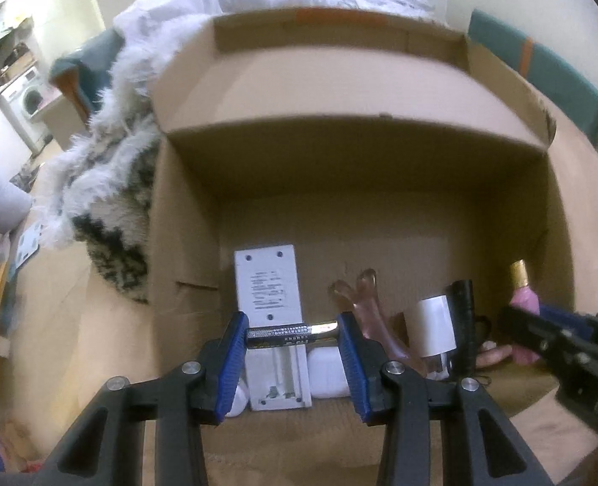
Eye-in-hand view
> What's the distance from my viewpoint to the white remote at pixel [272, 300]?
0.177 metres
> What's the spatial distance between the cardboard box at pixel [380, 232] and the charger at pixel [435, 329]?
0.094 metres
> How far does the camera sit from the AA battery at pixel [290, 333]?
0.109 metres
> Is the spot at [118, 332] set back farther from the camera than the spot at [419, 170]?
Yes
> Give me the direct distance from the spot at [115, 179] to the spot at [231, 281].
0.143 metres
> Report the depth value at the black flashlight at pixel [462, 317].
0.184 metres
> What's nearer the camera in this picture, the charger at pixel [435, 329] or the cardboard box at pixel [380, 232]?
The charger
